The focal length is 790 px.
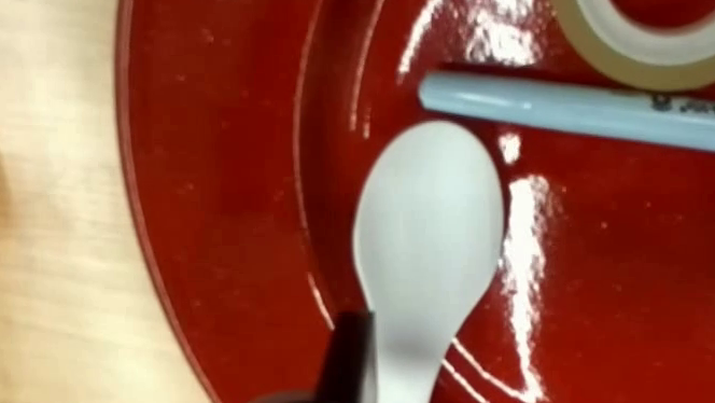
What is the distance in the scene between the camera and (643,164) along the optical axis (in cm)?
16.4

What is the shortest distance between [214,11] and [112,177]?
6.5 centimetres

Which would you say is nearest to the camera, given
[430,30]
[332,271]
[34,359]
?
[430,30]

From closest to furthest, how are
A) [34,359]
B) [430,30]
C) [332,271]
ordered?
[430,30]
[332,271]
[34,359]

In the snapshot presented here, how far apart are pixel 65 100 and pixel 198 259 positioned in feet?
0.179

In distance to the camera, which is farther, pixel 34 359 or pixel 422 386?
pixel 34 359

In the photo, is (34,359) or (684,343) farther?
(34,359)

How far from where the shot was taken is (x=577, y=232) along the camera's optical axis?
0.173 metres

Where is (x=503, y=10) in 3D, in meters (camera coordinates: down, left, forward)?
(-0.039, -0.030, 0.160)

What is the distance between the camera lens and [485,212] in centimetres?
17.4

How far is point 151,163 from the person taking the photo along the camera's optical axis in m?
0.173

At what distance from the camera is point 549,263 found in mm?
178

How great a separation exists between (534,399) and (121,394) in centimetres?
12.0

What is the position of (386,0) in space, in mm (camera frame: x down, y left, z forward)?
(-41, -6, 165)

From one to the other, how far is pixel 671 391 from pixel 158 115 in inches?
5.20

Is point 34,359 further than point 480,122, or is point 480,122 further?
point 34,359

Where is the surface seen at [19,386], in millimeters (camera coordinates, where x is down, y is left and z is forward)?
(55, 99, 244)

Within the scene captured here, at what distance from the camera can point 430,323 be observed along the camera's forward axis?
0.184 m

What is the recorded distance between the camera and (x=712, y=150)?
0.153 metres

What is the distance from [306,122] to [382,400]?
2.69 inches

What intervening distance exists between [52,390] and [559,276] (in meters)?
0.155

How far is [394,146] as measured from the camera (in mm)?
173

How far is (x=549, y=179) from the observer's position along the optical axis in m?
0.171
